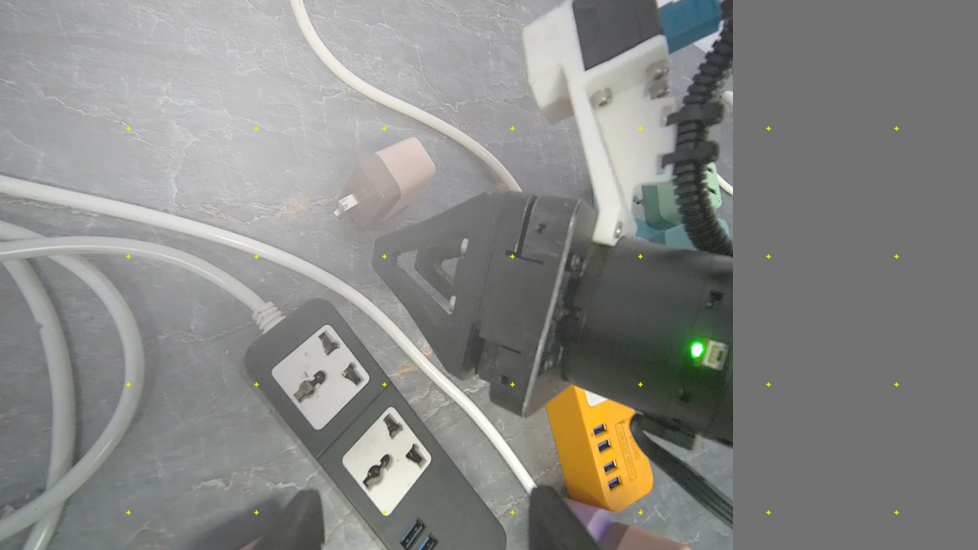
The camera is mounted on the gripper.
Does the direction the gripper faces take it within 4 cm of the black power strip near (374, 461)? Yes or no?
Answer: no
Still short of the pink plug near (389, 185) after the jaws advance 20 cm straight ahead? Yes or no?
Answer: no
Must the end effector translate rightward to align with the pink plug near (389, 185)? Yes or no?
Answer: no
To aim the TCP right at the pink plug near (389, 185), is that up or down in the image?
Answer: That's a move up.
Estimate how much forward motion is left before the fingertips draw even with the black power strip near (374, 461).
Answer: Around 6.7 cm to go.
